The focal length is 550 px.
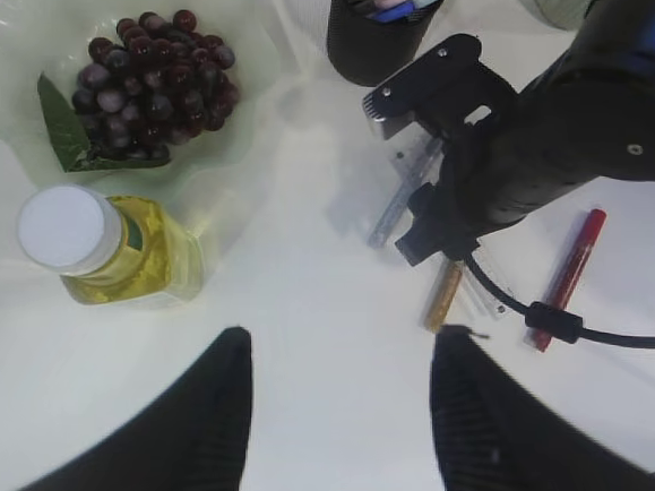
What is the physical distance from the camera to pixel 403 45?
420 mm

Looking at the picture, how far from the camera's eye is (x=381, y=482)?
0.44m

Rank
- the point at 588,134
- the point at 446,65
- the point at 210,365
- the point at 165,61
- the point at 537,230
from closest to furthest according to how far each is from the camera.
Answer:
the point at 210,365
the point at 588,134
the point at 446,65
the point at 165,61
the point at 537,230

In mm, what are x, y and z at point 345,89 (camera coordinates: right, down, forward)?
(16, -137, 484)

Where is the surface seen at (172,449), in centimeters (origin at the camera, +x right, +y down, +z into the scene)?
(-2.1, 2.7, 7.6)

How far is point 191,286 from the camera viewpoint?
413 mm

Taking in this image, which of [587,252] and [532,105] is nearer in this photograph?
[532,105]

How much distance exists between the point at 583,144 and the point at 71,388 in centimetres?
39.6

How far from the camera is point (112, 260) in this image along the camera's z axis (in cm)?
27.1

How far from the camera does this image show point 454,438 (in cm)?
10.3

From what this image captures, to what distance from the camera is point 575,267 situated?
0.47m

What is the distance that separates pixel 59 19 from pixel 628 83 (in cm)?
42.9

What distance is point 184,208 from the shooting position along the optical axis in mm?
459

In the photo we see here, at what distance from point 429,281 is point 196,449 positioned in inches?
15.64

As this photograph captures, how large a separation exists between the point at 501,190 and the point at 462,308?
0.20 m

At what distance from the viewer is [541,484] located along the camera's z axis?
0.219 ft

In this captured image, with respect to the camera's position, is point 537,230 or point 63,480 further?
point 537,230

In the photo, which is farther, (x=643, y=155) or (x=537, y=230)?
(x=537, y=230)

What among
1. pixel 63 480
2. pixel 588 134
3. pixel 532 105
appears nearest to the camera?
pixel 63 480

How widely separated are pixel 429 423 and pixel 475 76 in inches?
10.99

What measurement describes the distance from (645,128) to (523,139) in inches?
2.21

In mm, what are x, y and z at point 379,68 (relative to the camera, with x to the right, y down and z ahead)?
(43, -147, 455)

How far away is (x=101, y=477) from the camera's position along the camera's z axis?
0.07 metres
